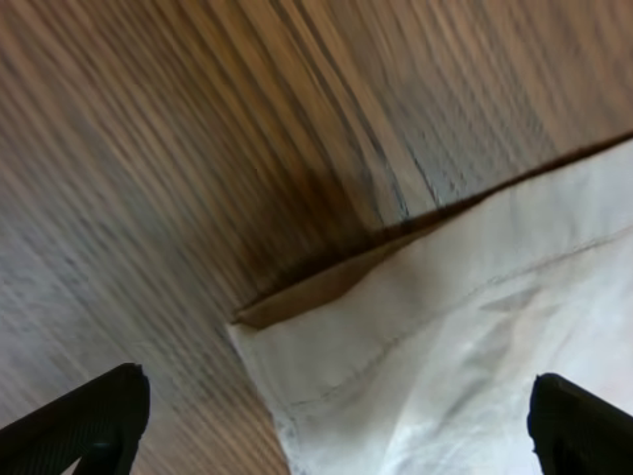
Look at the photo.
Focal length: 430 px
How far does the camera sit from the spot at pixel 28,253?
5.1 in

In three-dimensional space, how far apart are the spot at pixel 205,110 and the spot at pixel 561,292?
5.2 in

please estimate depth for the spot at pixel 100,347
5.4 in

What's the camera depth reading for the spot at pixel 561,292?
5.7 in

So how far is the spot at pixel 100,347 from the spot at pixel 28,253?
1.4 in

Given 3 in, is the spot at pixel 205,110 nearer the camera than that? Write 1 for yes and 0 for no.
0

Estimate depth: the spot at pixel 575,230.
5.5 in

